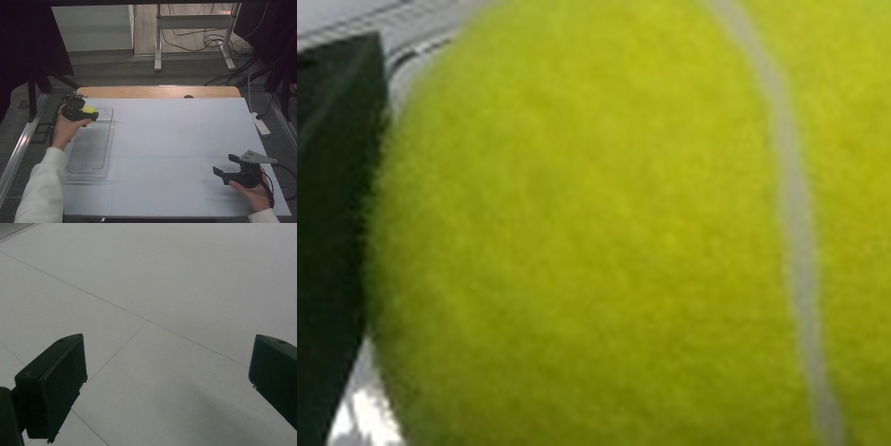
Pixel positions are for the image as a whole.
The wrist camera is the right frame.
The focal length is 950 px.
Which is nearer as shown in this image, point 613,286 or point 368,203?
point 613,286

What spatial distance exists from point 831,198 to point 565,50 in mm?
28

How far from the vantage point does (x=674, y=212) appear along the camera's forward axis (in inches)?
3.07

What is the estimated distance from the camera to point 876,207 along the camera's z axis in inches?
3.10

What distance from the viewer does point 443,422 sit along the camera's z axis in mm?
88

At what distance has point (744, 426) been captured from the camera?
78 millimetres

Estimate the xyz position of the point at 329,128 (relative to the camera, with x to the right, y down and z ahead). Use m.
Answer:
(-0.025, -0.009, 0.092)

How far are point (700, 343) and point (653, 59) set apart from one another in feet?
0.083

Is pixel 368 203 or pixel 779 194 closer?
pixel 779 194

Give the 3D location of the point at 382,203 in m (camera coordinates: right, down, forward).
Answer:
(-0.021, -0.002, 0.097)

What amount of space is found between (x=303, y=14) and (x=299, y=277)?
0.153 metres

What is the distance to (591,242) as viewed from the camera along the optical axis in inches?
3.13

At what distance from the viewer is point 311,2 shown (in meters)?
0.223

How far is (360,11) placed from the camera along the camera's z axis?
221mm

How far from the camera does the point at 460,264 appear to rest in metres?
0.086

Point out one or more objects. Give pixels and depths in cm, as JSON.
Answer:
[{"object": "yellow-green tennis ball", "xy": [710, 273], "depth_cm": 7.7}]

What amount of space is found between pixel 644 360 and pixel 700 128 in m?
0.020
